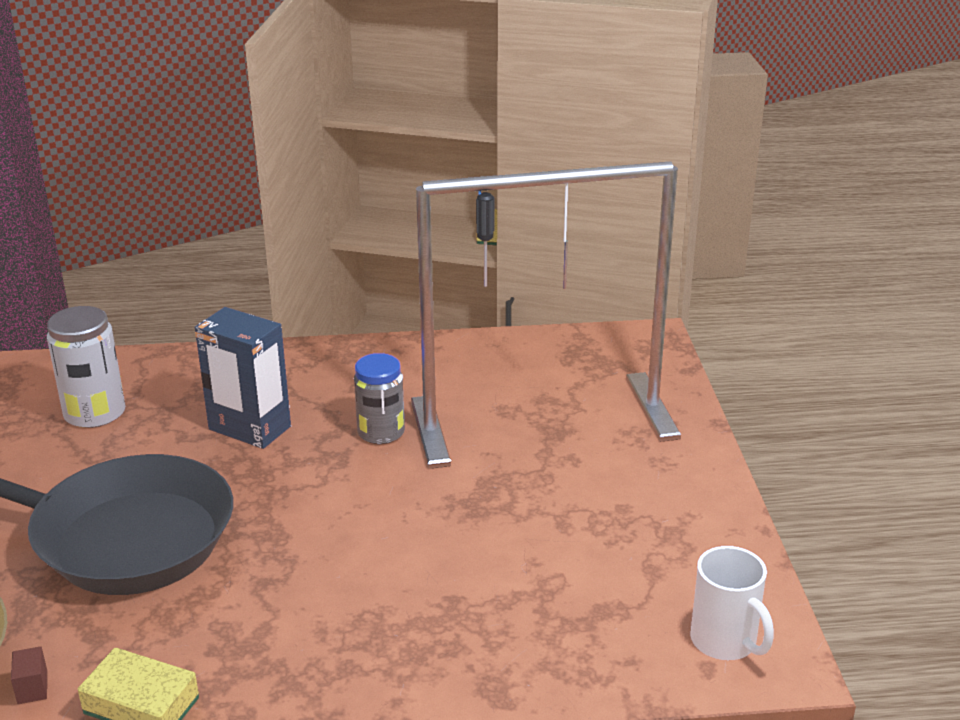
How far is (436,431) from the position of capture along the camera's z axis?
175.2 cm

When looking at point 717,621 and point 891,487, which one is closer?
point 717,621

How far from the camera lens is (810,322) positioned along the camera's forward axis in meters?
3.667

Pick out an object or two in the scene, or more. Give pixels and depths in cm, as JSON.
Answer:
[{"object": "screwdriver", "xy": [485, 223], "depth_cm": 160.3}, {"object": "jar", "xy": [85, 366], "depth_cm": 172.8}]

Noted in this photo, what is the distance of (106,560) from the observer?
5.052 ft

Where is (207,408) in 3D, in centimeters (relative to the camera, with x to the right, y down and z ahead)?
(-36.9, 6.6, 175.8)

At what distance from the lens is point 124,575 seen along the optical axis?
151.7cm

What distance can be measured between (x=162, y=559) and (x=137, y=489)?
5.66 inches

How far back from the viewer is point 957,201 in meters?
4.358

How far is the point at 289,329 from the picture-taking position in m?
2.208

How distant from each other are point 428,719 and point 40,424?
30.45 inches

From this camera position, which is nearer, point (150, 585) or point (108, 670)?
point (108, 670)

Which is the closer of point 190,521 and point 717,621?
point 717,621

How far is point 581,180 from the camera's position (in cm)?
160.4

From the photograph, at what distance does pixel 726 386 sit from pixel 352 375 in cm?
170.3

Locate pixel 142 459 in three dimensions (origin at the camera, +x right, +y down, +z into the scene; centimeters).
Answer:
(-42.9, 12.7, 165.1)

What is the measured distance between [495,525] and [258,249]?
103.72 inches

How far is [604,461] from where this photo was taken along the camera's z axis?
1712mm
